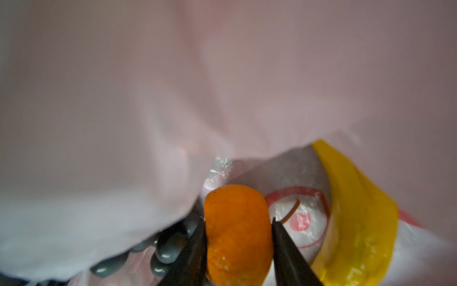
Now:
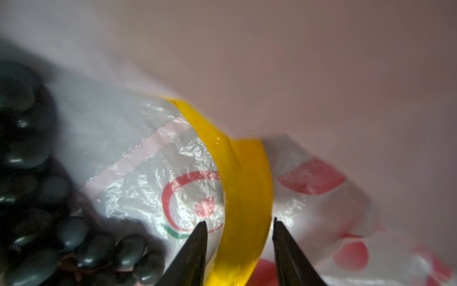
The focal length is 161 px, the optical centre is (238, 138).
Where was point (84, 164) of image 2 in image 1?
[201, 169]
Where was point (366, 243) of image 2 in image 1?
out of view
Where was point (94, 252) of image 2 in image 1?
hidden
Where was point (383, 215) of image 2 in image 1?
out of view
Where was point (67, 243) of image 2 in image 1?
[190, 231]
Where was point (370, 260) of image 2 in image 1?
out of view
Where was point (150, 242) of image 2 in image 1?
hidden
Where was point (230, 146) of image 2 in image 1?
[344, 164]
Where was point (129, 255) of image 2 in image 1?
hidden
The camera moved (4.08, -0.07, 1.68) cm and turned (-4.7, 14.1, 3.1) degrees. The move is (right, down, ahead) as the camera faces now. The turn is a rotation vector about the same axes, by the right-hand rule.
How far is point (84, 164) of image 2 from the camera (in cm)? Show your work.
Same point in image 1: (201, 169)
Lens distortion: small
Corrected for the turn = (201, 169) rotated by (4.7, -14.1, -3.1) degrees = (158, 161)
Parallax in x = 158 - 84 = 74 px
Pixels from centre = 158 - 238 = -80 px
Depth = (focal length * move right - pixels from centre * move ahead) / parallax = (161 * 4.08 - (-80) * 1.68) / 74 = (656.88 - (-134.4)) / 74 = 791.28 / 74 = 10.7 cm
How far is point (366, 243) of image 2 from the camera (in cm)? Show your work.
Same point in image 1: out of view, so can't triangulate
Estimated depth ~ 12.3 cm
